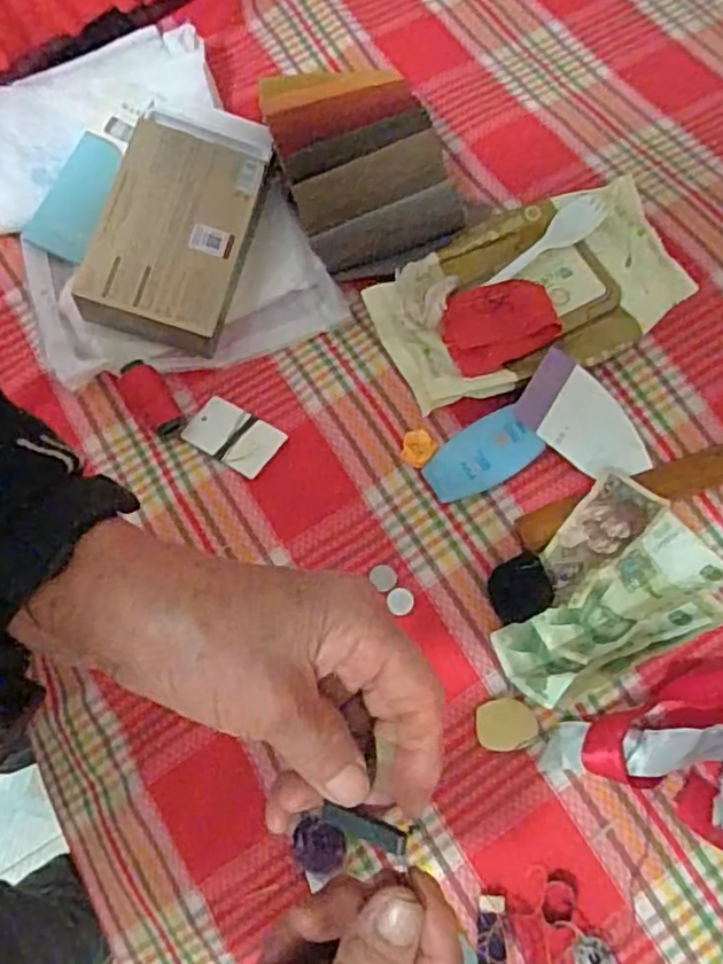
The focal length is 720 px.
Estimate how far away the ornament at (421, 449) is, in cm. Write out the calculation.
Edge pixels: (419, 428), (419, 469)
Real size ≈ 2.8 cm
Apparent size = 469 − 428 = 41 px
Depth = focal length × real size ÷ apparent size = 720 × 2.8 ÷ 41 = 49.2 cm
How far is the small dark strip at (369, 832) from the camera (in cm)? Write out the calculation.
Edge pixels: (320, 811), (406, 844)
Real size ≈ 3.4 cm
Apparent size = √((406 − 320)² + (844 − 811)²) = 92 px
Depth = focal length × real size ÷ apparent size = 720 × 3.4 ÷ 92 = 26.6 cm
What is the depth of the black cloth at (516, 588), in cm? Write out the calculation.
Edge pixels: (489, 604), (548, 574)
Real size ≈ 4.2 cm
Apparent size = √((548 − 489)² + (604 − 574)²) = 66 px
Depth = focal length × real size ÷ apparent size = 720 × 4.2 ÷ 66 = 45.8 cm
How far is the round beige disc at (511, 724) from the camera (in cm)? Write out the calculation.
Edge pixels: (474, 724), (539, 724)
Real size ≈ 4.1 cm
Apparent size = 539 − 474 = 65 px
Depth = focal length × real size ÷ apparent size = 720 × 4.1 ÷ 65 = 45.4 cm
